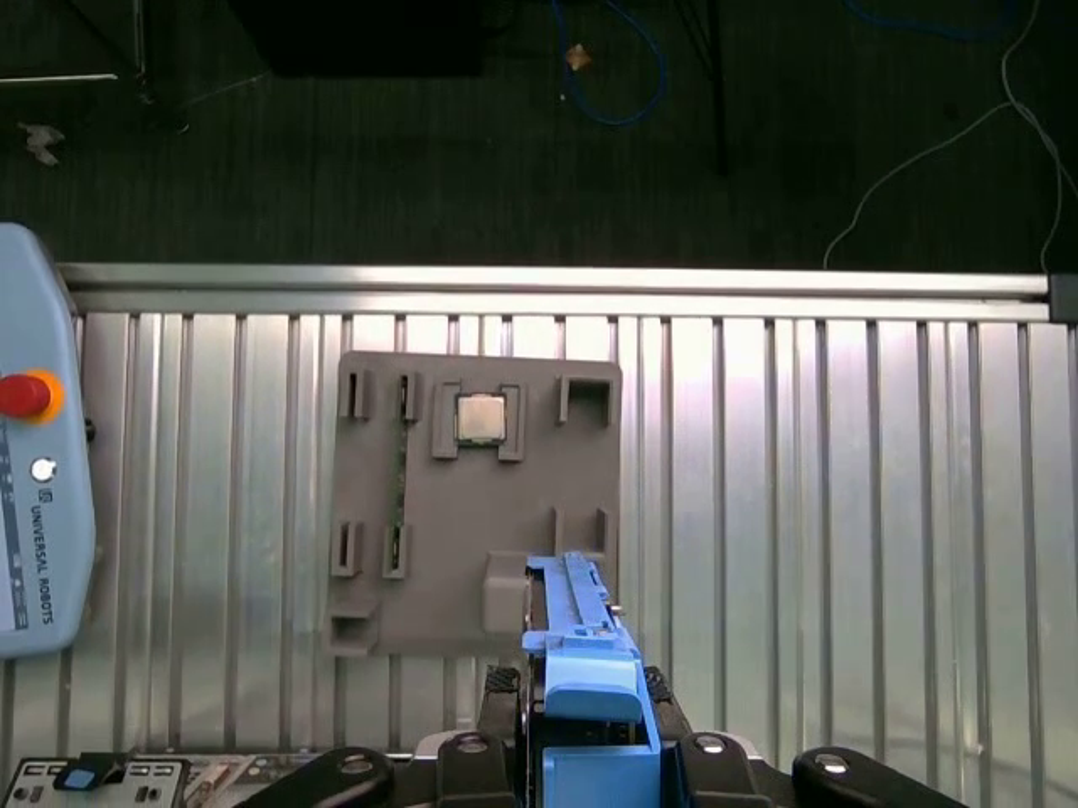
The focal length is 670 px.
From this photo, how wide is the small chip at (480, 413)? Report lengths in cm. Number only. 3.3
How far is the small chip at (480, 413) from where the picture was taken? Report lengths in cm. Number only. 47.2
